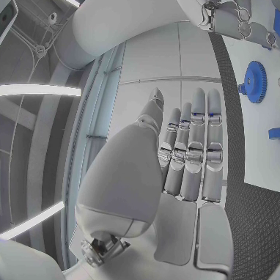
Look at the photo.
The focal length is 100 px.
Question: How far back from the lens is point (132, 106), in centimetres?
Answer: Roughly 120.4 centimetres from the viewpoint.

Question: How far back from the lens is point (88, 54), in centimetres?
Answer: Roughly 149.7 centimetres from the viewpoint.

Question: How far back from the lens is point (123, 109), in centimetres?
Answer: Roughly 125.2 centimetres from the viewpoint.

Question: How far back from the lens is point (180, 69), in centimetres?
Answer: Roughly 100.6 centimetres from the viewpoint.

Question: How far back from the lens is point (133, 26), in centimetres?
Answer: Roughly 108.6 centimetres from the viewpoint.

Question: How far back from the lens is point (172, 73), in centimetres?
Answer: Roughly 104.7 centimetres from the viewpoint.

